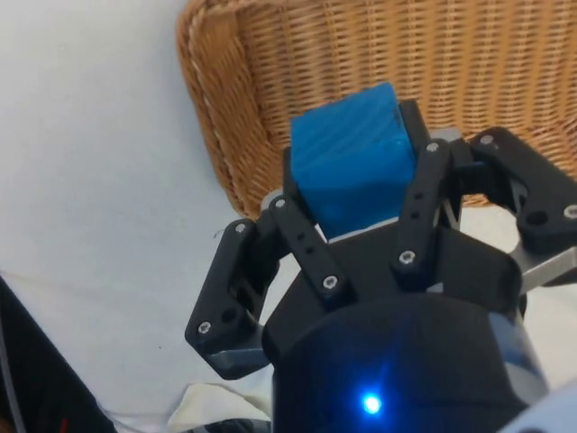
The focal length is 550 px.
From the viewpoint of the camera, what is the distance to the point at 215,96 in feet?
1.141

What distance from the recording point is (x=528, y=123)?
0.419 metres

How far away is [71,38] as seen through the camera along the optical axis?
0.382 metres

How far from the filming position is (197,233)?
0.516 m

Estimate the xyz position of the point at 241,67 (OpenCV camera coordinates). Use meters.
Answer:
(-0.033, -0.108, 0.375)

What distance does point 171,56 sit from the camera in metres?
0.390

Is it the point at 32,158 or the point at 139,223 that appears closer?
the point at 32,158

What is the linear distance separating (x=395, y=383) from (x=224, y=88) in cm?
28.5

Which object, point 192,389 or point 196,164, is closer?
point 196,164

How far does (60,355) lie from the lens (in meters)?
0.671

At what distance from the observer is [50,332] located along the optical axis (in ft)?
2.069

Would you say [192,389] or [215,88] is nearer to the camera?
[215,88]

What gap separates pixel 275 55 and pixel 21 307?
1.358 feet

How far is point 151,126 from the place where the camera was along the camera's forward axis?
43.2cm

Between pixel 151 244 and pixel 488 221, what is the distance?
316mm

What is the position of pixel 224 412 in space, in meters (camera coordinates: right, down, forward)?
(-0.089, 0.249, 0.736)

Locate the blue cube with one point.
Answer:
[352, 158]

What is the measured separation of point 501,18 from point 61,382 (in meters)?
1.014
